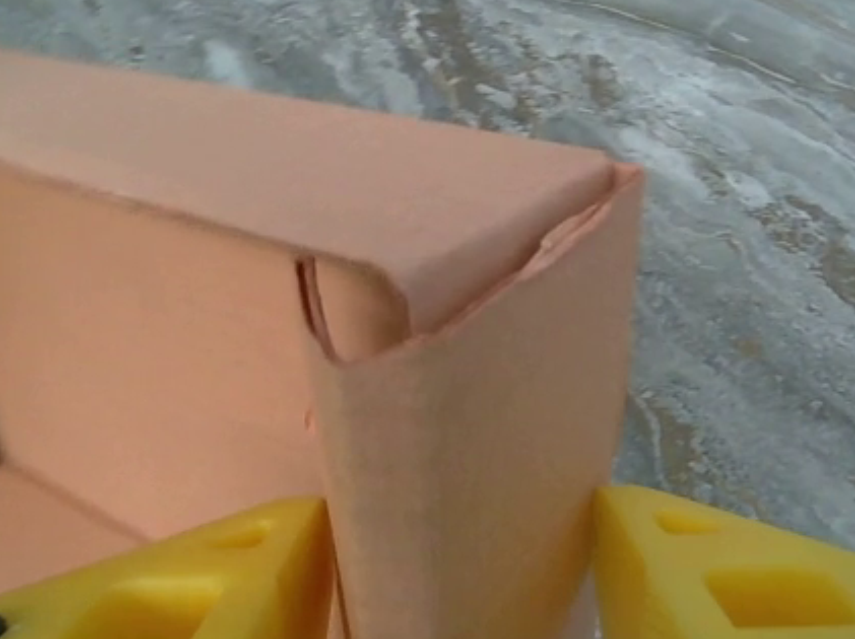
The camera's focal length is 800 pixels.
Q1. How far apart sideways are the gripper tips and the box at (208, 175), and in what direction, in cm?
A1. Left: 2.5 cm.

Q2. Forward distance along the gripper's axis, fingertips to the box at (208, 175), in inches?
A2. 0.2 in.

